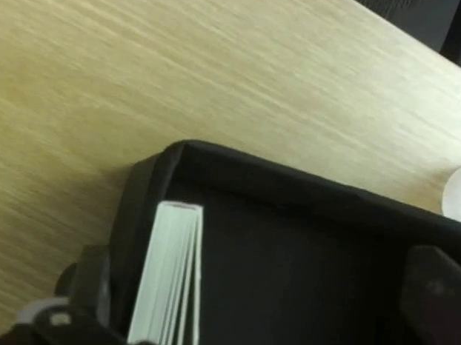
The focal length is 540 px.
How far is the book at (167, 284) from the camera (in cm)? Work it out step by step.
Real size ≈ 1.9 cm
Opposite edges: (139, 283), (201, 286)
Apparent size = √((201 − 139)² + (286 − 283)²) = 62 px
Depth = focal length × real size ÷ apparent size = 540 × 1.9 ÷ 62 = 16.5 cm
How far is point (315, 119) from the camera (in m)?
0.296
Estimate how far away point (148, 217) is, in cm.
17.5
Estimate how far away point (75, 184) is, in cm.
25.8
